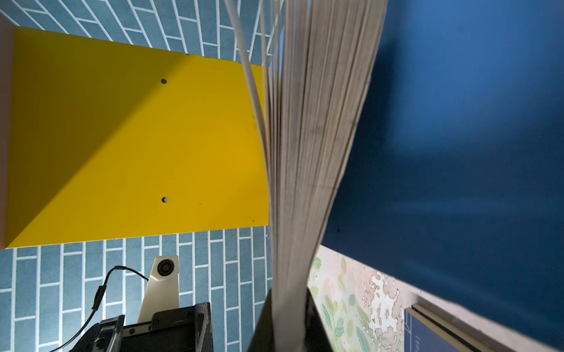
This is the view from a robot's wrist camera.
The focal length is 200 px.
| less depth (the surface at x=250, y=264 vs the surface at x=197, y=23) | The surface at x=197, y=23. |
| the surface at x=250, y=264 ↔ the surface at x=432, y=160 distance | 61 cm. |
| the surface at x=434, y=186 distance to camera | 6 cm. |
| the surface at x=117, y=210 camera depth | 21 cm. |
| Euclidean distance the surface at x=191, y=177 to the surface at x=434, y=186 | 23 cm. |
| point-to-point distance the surface at x=211, y=120–the surface at x=197, y=23 | 34 cm. |
